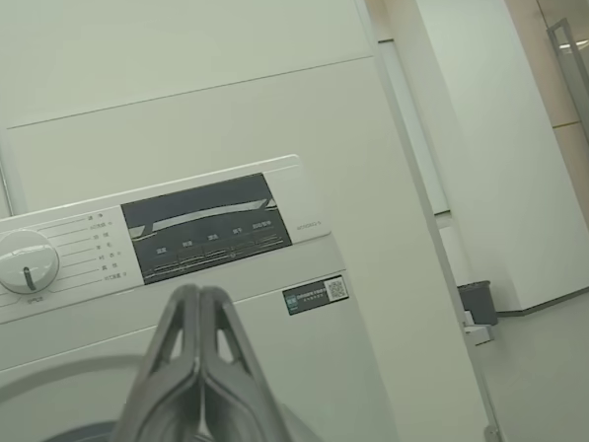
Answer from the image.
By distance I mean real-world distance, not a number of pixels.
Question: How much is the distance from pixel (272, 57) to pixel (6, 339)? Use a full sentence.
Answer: The actual distance between pixel (272, 57) and pixel (6, 339) is close to 0.779 meters.

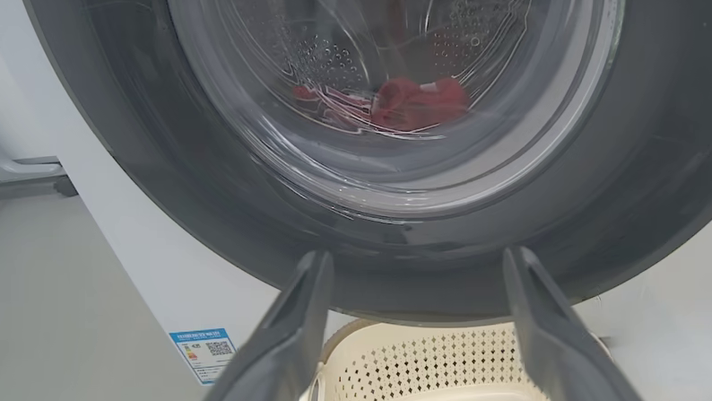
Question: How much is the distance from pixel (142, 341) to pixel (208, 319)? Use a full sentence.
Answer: The actual distance between pixel (142, 341) and pixel (208, 319) is close to 0.259 meters.

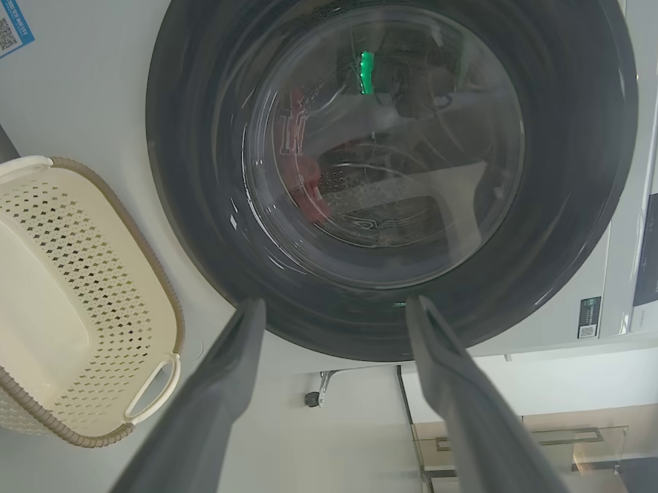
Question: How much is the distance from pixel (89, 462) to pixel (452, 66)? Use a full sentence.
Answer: The actual distance between pixel (89, 462) and pixel (452, 66) is close to 0.686 meters.

